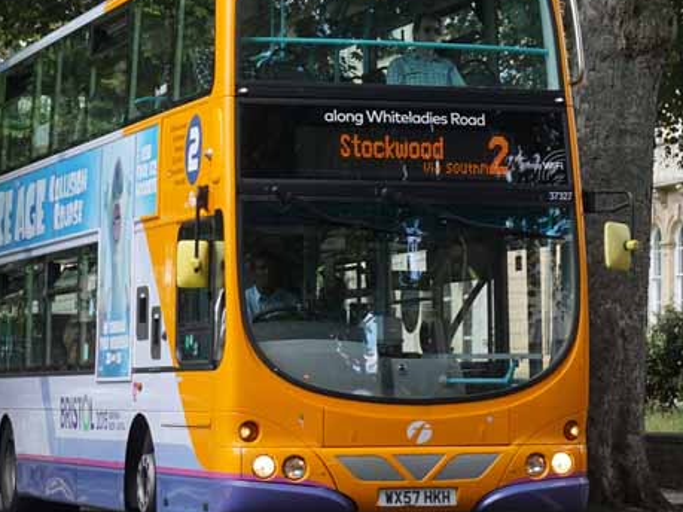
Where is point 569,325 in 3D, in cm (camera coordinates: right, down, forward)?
(160, 49, 1610)

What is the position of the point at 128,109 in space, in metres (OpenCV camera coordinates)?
(-1.72, -1.19, 18.48)

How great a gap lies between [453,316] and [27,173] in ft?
23.8

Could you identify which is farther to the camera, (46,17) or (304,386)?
(46,17)

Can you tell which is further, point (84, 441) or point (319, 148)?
point (84, 441)

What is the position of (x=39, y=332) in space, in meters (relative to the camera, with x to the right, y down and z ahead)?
(-2.80, 0.71, 21.20)

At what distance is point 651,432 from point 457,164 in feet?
42.8

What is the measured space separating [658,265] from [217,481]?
40.8 metres

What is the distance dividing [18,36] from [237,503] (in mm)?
19739

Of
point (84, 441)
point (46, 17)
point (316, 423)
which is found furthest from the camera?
point (46, 17)

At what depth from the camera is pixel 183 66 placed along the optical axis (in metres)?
17.0

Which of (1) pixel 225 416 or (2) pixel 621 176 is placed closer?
(1) pixel 225 416

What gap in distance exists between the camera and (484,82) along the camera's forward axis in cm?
1635

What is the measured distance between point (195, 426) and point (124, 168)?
3.04 metres

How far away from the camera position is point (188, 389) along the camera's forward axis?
1645 cm

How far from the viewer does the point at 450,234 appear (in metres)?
15.9

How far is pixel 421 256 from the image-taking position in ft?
52.0

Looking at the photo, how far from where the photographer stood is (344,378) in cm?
1563

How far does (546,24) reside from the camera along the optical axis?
652 inches

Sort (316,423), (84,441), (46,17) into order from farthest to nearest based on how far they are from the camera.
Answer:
1. (46,17)
2. (84,441)
3. (316,423)

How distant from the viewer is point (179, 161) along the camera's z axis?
663 inches

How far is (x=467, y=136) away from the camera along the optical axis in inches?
635

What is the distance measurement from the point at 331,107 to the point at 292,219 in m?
0.83
